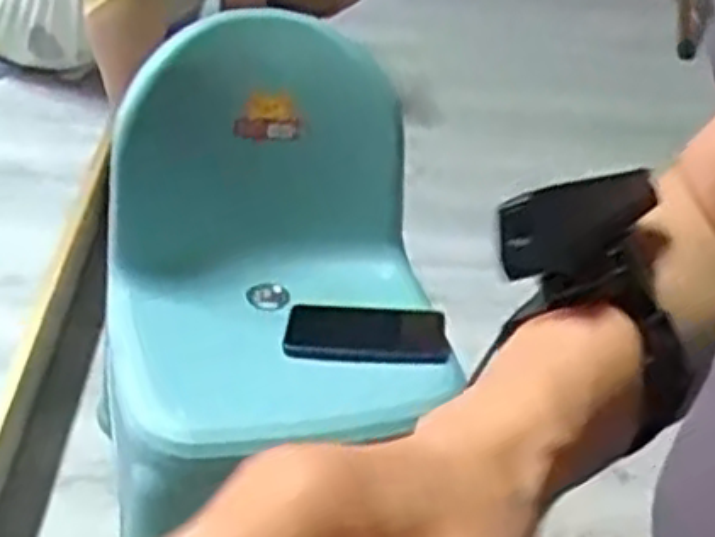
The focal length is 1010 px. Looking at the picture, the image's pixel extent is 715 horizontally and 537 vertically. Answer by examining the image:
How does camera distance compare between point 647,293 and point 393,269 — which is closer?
point 647,293

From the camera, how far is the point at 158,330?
1068 mm

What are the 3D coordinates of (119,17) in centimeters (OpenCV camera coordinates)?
(-35.6, -37.6, 150.3)

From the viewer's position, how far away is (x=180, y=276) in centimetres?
105.8

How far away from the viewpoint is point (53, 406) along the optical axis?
4.474ft

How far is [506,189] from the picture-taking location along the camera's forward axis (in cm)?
222.8

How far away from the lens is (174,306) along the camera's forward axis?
1.059 metres

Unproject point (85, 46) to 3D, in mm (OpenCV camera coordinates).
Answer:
(-403, -329, 1485)

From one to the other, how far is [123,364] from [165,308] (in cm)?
7.7

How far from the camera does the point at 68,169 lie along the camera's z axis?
1.353 m

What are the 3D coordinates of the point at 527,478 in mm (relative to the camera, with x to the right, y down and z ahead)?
(50, 62, 303)

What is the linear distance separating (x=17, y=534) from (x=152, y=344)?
38.0 centimetres

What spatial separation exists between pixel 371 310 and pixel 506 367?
2.139 ft

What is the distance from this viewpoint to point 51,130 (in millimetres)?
1368

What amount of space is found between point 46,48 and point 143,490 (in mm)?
863

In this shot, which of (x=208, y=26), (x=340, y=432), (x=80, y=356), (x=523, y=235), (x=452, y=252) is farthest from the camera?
(x=452, y=252)

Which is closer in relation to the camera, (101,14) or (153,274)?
(153,274)

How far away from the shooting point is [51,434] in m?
1.343

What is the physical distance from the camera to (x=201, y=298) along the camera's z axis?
3.504 ft

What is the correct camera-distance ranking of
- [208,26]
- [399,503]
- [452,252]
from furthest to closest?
[452,252], [208,26], [399,503]

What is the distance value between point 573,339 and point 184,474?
55.0 cm

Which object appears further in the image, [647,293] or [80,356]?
[80,356]

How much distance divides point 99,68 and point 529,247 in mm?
1317
